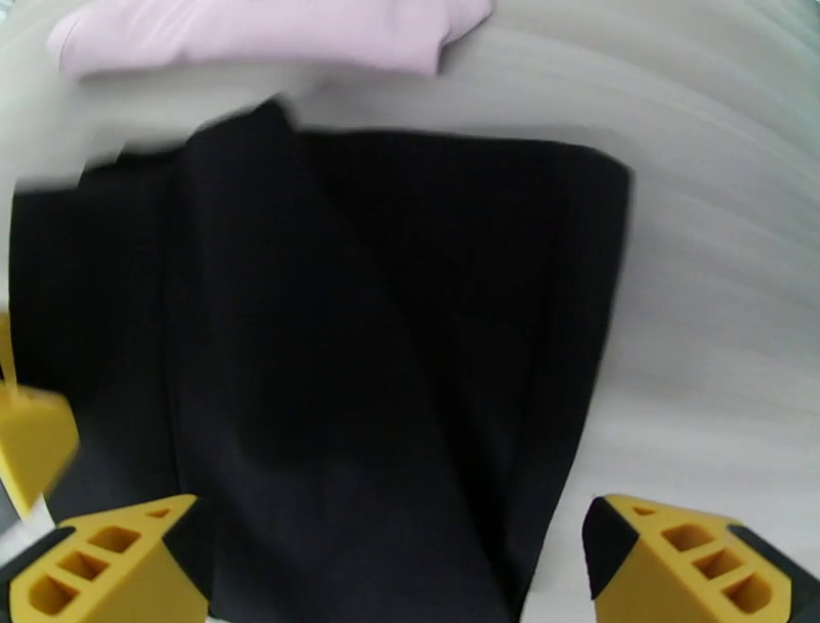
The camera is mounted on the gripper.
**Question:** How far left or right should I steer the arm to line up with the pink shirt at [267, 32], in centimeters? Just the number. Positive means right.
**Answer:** -6.1

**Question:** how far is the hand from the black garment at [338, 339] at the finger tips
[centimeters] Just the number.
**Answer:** 7.2

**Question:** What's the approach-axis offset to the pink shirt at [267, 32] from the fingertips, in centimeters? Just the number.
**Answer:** 12.4

